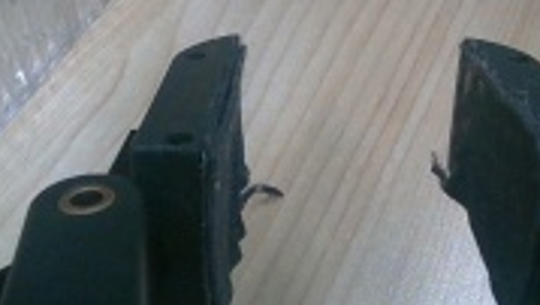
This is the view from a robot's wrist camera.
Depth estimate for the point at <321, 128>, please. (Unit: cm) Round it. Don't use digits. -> seventeen centimetres
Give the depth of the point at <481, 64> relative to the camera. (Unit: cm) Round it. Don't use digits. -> nine centimetres
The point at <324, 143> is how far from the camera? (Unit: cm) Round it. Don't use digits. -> seventeen centimetres
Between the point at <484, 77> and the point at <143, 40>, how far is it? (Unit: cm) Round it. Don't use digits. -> eleven centimetres
